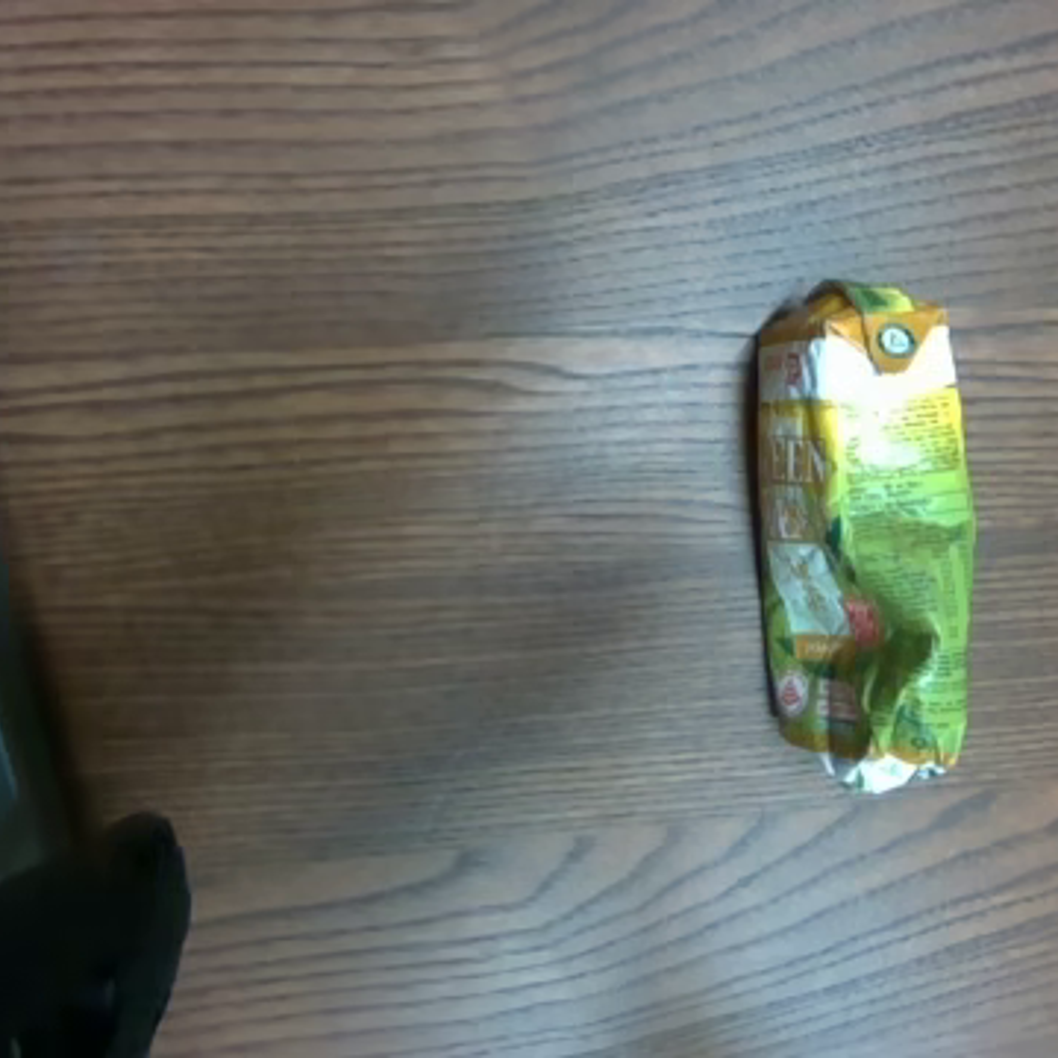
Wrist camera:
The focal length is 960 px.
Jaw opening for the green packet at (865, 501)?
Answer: Looks like 6.4 centimeters.
